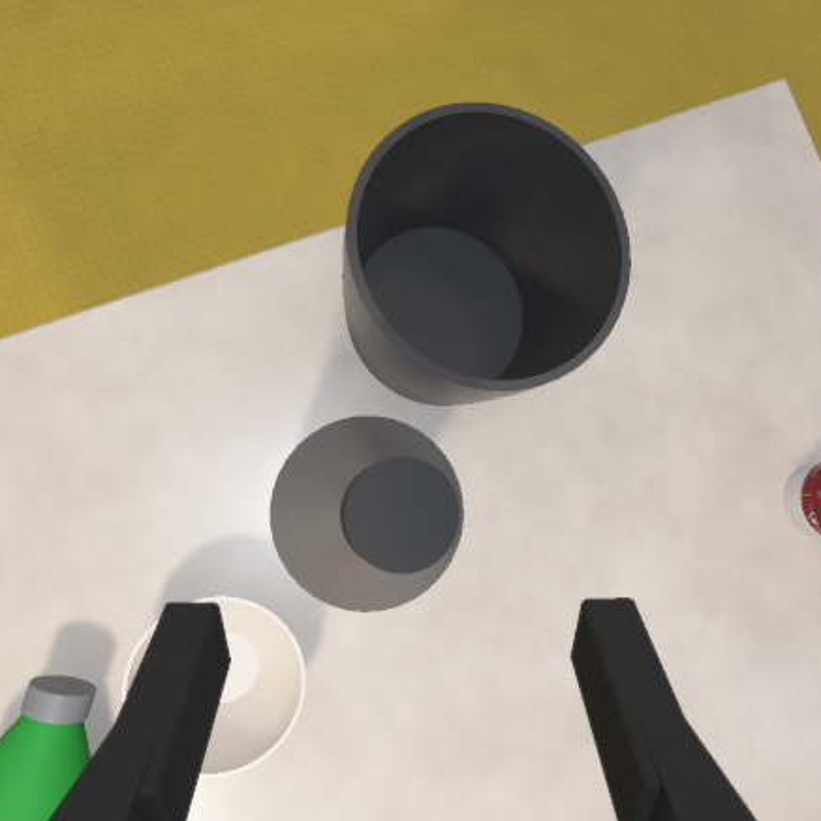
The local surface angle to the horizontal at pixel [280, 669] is 55 degrees.
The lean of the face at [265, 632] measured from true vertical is 34 degrees.
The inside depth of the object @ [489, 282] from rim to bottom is 4.1 inches.
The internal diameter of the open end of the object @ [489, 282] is 5.0 inches.
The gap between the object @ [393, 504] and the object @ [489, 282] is 1.3 inches.
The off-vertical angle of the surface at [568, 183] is 3 degrees.
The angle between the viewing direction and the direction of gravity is 14 degrees.
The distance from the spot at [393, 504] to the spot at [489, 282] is 10.6 inches.
